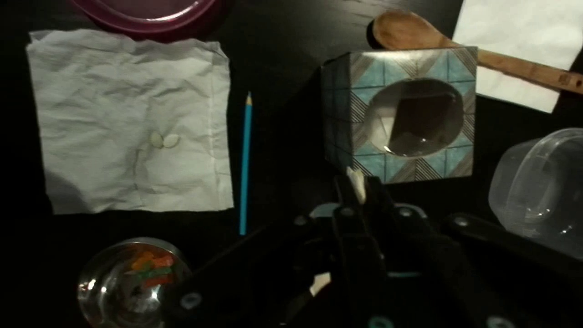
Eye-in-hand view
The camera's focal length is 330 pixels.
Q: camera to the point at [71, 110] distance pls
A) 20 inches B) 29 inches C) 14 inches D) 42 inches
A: C
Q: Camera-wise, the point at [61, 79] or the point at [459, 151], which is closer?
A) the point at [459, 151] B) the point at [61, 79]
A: A
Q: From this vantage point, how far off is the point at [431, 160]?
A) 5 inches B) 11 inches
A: B
